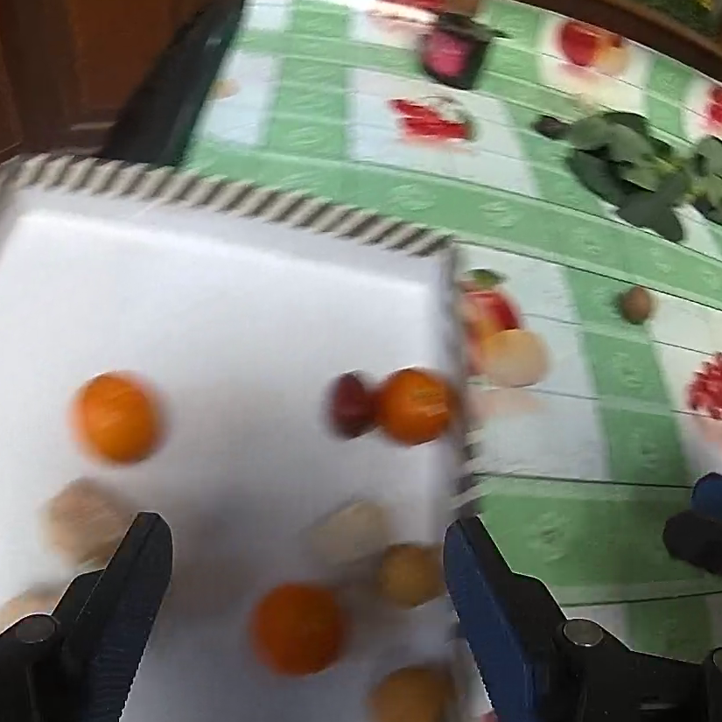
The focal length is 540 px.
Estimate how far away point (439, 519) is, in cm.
21.0
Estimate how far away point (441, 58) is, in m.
0.38
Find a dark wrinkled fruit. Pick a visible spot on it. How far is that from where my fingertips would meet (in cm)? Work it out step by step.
Where the fingertips would meet: at (305, 538), depth ≈ 13.1 cm
Dark wrinkled fruit: at (353, 404), depth ≈ 21.4 cm
Forward = object depth - fingertip depth = 21.4 - 13.1 = 8.3 cm
Right of the fingertips ≈ 1.9 cm
Down from the fingertips ≈ -3.2 cm
Straight-line distance = sqrt(forward^2 + right^2 + down^2) = sqrt(8.3^2 + 1.9^2 + (-3.2)^2) = 9.1 cm
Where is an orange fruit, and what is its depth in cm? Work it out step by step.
Pixel: (115, 420)
Opposite edges: (115, 373), (115, 462)
Size in pixels = 462 - 373 = 89 px
True size ≈ 3.2 cm
Depth = focal length * true size / size in pixels = 540 * 3.2 / 89 = 19.4 cm
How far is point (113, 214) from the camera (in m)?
0.25
